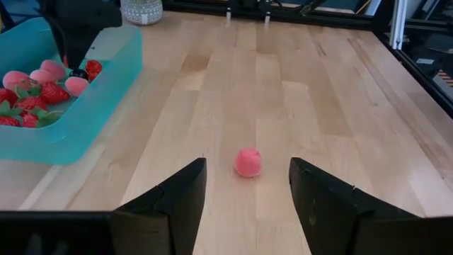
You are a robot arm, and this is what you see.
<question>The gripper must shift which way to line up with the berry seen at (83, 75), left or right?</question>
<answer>left</answer>
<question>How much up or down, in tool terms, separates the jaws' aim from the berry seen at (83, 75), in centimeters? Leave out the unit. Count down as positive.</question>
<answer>-1.4</answer>
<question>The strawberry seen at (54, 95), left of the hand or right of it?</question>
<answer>left</answer>
